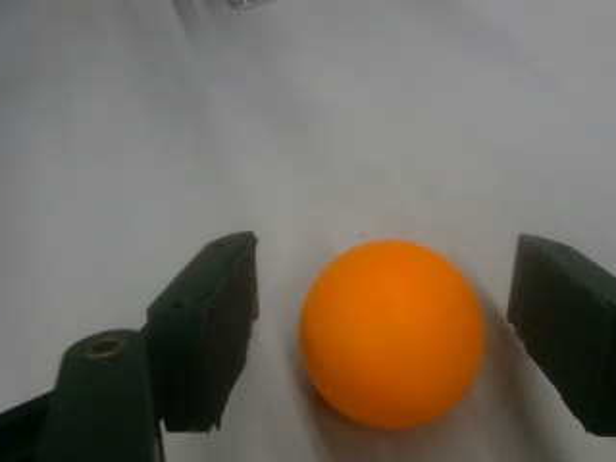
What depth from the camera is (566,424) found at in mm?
97

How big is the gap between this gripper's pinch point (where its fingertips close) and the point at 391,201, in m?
0.033

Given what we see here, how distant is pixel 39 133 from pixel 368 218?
14.2 centimetres

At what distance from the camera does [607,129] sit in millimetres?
139

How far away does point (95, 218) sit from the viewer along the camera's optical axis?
0.504ft

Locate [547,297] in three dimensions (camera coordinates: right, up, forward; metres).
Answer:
(0.046, -0.013, 0.077)

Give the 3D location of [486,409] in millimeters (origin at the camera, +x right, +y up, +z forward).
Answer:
(45, -45, 102)

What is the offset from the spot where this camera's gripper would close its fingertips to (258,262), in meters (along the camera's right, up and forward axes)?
(-0.034, -0.004, 0.023)

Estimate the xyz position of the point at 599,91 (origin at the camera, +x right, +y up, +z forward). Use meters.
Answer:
(0.111, 0.053, 0.148)

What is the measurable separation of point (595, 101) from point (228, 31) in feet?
0.527

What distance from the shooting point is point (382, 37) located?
0.182 metres

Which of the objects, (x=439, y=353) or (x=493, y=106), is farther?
(x=493, y=106)

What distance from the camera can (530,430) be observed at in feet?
0.321

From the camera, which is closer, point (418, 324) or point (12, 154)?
point (418, 324)

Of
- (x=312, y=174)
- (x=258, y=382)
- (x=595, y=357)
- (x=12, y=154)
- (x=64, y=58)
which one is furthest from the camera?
(x=64, y=58)

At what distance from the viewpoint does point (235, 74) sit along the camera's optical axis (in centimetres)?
18.3

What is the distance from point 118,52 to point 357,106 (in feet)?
0.395

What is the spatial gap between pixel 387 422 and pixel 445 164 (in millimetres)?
92

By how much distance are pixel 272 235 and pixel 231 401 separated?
0.051 m

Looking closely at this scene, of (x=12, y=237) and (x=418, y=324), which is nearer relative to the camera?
(x=418, y=324)

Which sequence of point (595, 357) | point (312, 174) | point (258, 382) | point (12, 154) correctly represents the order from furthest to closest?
point (12, 154), point (312, 174), point (258, 382), point (595, 357)

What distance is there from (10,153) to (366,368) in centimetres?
17.4

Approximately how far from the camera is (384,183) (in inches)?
5.58

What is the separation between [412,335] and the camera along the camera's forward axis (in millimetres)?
76

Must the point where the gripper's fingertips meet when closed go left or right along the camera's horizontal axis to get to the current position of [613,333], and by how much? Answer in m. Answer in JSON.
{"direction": "right", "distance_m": 0.028}

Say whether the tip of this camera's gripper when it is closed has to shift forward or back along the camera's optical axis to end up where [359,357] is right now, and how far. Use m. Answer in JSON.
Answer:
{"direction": "back", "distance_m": 0.034}

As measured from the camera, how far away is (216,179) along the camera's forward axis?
0.154 metres
